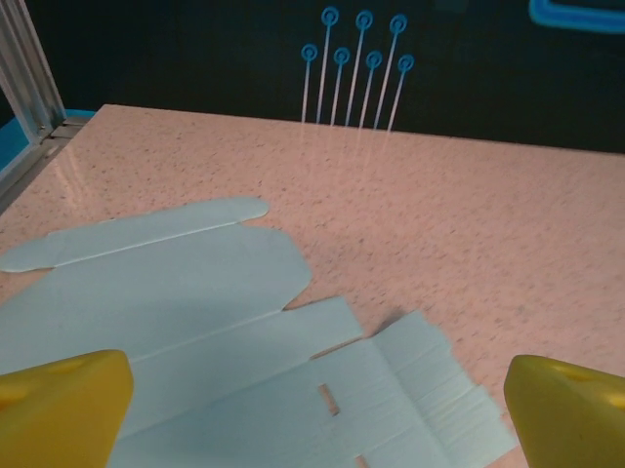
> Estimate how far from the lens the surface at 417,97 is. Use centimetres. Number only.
46.0
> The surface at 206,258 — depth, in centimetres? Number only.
30.3
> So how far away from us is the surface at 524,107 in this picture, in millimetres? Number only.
464
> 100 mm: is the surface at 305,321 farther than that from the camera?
Yes.
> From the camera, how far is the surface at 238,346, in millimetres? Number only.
251
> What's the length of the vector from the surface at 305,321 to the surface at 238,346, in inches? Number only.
1.9
